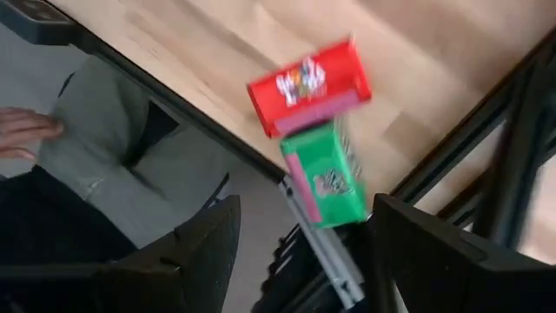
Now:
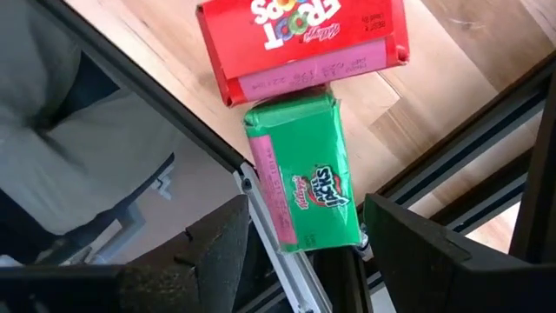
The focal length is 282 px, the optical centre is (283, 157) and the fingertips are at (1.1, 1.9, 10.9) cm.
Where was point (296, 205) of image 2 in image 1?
[318, 196]
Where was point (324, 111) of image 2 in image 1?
[328, 135]
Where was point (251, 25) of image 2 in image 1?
[278, 95]
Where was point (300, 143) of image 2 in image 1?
[315, 155]
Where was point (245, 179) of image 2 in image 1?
[288, 188]
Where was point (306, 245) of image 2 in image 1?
[328, 222]
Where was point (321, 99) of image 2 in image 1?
[324, 128]
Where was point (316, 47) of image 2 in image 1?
[315, 101]
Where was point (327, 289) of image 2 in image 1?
[358, 263]
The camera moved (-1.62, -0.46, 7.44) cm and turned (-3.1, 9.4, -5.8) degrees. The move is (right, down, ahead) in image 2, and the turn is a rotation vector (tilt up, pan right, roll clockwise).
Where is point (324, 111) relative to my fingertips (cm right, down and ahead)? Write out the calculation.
Match in image 1: (328, 135)
Lens distortion: small
Corrected for the turn = (328, 135) rotated by (3.1, -9.4, 5.8) degrees = (284, 122)
Parallax in x = 284 - 324 = -40 px
Pixels from centre = 284 - 283 = 1 px
Depth = (focal length × move right - pixels from centre × move ahead) / parallax = (282 × (-1.62) - 1 × 7.44) / (-40) = (-456.84 - 7.44) / (-40) = -464.28 / (-40) = 11.6 cm
Right of the camera = (x - centre x) × depth / focal length = (324 - 283) × 11.6 / 282 = 1.7 cm
Down from the camera = (y - centre y) × depth / focal length = (111 - 157) × 11.6 / 282 = -1.9 cm
From the fingertips = (right, down, depth) - fingertips = (1.7, -1.9, 11.6) - (1.1, 1.9, 10.9) = (0.6, -3.8, 0.7) cm
Between the fingers? no
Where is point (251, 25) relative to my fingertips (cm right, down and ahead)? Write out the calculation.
Match in image 1: (278, 95)
Lens distortion: small
Corrected for the turn = (278, 95) rotated by (3.1, -9.4, 5.8) degrees = (238, 75)
Parallax in y = 75 - 25 = 50 px
Pixels from centre = 75 - 157 = -82 px
Depth = (focal length × move down - pixels from centre × move ahead) / parallax = (282 × (-0.46) - (-82) × 7.44) / 50 = (-129.72 - (-610.08)) / 50 = 480.36 / 50 = 9.6 cm
Right of the camera = (x - centre x) × depth / focal length = (251 - 283) × 9.6 / 282 = -1.1 cm
Down from the camera = (y - centre y) × depth / focal length = (25 - 157) × 9.6 / 282 = -4.5 cm
From the fingertips = (right, down, depth) - fingertips = (-1.1, -4.5, 9.6) - (1.1, 1.9, 10.9) = (-2.2, -6.4, -1.3) cm
Between the fingers? no
